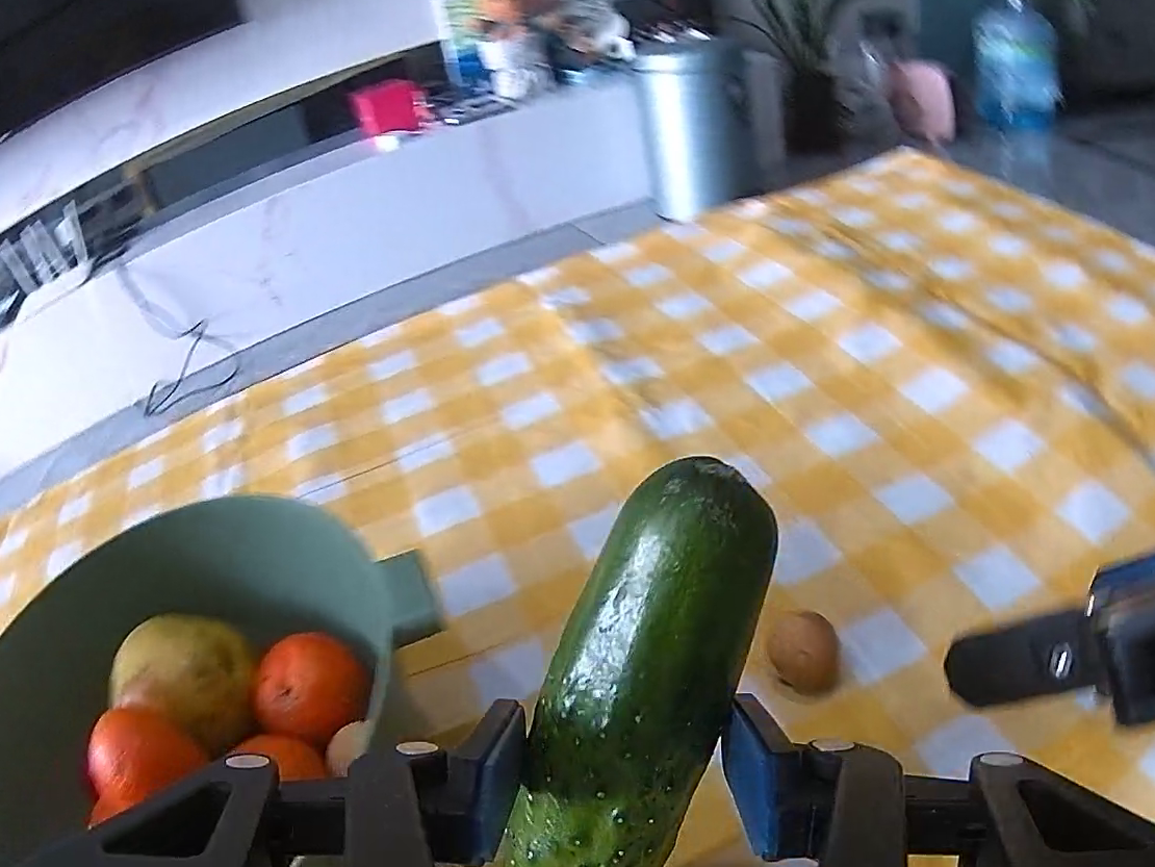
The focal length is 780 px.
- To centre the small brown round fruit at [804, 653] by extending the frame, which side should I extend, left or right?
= right
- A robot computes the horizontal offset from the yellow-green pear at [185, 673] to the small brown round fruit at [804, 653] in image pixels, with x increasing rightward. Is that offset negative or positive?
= positive
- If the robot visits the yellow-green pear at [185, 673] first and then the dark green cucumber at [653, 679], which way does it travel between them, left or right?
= right
